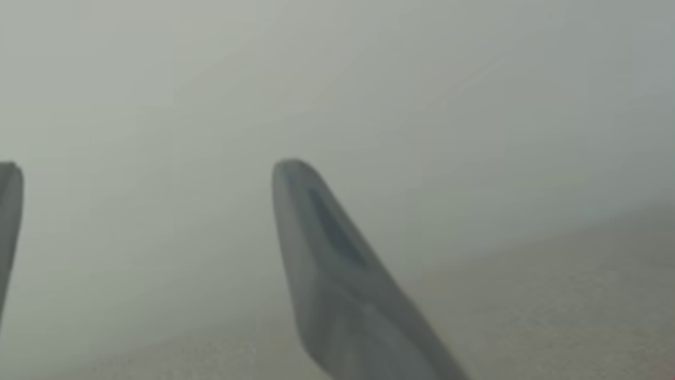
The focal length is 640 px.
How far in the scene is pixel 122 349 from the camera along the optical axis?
2.030 feet

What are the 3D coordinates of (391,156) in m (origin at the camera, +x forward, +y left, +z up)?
(0.662, -0.050, 0.035)

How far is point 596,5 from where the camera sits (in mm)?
695

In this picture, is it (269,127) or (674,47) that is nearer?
(269,127)

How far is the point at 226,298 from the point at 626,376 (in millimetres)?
372

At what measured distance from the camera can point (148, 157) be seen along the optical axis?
0.567 metres

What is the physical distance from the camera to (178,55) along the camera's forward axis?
54.7cm

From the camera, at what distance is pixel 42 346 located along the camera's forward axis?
58.8 centimetres

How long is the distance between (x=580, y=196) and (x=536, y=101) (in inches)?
5.03

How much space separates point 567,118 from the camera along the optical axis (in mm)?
727

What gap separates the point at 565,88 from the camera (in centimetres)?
71.3

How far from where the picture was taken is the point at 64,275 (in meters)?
0.573

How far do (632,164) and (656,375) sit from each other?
0.452m

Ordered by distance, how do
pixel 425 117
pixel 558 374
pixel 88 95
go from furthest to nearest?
pixel 425 117 > pixel 88 95 > pixel 558 374

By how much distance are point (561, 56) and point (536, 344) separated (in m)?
0.384

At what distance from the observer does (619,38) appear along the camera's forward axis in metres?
0.718

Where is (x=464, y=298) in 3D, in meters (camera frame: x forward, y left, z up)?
(0.461, -0.080, -0.071)

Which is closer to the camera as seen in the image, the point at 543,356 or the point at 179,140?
the point at 543,356

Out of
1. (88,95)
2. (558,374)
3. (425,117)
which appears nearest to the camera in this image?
(558,374)

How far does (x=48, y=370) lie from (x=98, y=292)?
0.097 m

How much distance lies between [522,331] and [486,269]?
0.275ft

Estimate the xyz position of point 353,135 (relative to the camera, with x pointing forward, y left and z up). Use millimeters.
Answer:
(639, -14, 54)

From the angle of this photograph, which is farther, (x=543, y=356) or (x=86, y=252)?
(x=86, y=252)
